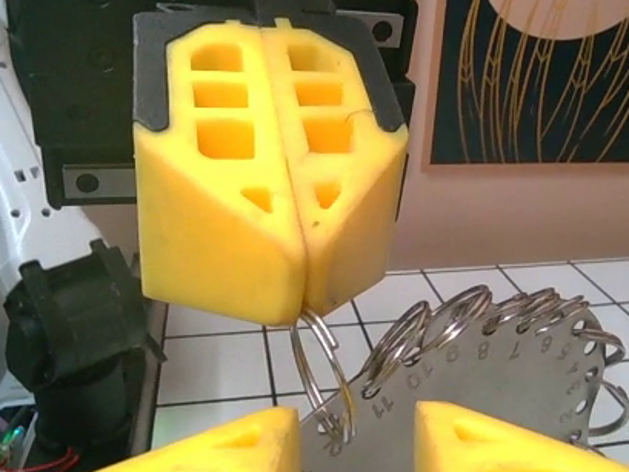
Q: What is the depth value of the spot at (220, 286)? Use inches. Use a full sentence.
A: The distance between the lens and the spot at (220, 286) is 4.0 inches.
Q: distance from camera to the spot at (217, 465)? Use inches. Use a full sentence.
A: From the lens, the spot at (217, 465) is about 2.9 inches away.
Q: What's the straight distance from the spot at (276, 180) over to the spot at (389, 42)? Use inches. Use a full sentence.
A: The distance from the spot at (276, 180) to the spot at (389, 42) is 3.4 inches.
Q: I want to know how far the spot at (323, 28) is from the camera. Use inches. Use a full sentence.
A: From the viewpoint of this photo, the spot at (323, 28) is 5.2 inches away.
Q: What's the camera depth reading for the spot at (82, 409)? Use inches. Use a full sentence.
A: The camera sees the spot at (82, 409) at a depth of 17.1 inches.
Q: Which one is farther, camera-wise: the spot at (276, 180) or the spot at (389, 42)? Use a full sentence.
A: Of the spot at (276, 180) and the spot at (389, 42), the one sitting further away is the spot at (389, 42).
Q: Estimate the distance that separates the spot at (223, 63) and the spot at (217, 465). Use inches. Use a full sentence.
A: The spot at (217, 465) lies at a distance from the spot at (223, 63) of about 3.2 inches.
Q: How far does the camera sit from the spot at (223, 63)? Use inches. Use a full sentence.
A: Measured from the camera, the spot at (223, 63) is 4.9 inches away.
